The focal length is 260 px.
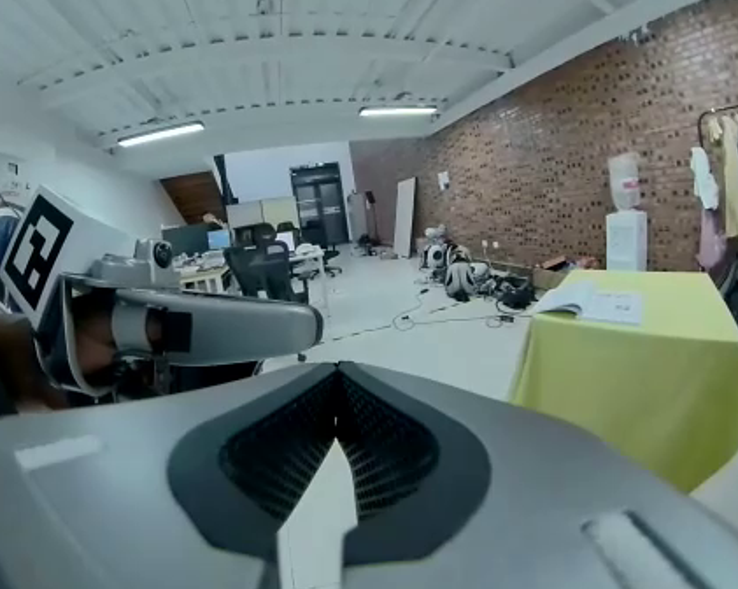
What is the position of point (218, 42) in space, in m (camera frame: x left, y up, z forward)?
(1.331, 2.182, 1.451)

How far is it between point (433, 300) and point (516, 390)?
2280 millimetres

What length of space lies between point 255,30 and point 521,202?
141.13 inches

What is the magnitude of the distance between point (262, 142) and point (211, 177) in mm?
2301

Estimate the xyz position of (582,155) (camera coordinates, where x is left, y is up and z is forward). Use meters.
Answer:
(-2.278, 1.304, 2.127)

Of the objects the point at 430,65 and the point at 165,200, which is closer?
the point at 430,65

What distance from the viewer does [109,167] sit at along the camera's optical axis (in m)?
2.672

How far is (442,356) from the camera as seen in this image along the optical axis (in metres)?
2.028

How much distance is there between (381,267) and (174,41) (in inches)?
179.33

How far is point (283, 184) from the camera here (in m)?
5.759

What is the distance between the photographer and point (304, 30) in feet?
5.211

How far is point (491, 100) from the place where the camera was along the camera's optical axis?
289.4 centimetres

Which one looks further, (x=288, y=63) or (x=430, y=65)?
(x=430, y=65)

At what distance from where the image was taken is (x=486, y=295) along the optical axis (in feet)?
9.766

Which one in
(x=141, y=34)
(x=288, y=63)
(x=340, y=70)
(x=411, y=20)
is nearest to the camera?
(x=141, y=34)

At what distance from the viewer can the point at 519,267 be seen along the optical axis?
343.8cm

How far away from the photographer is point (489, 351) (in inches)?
77.42
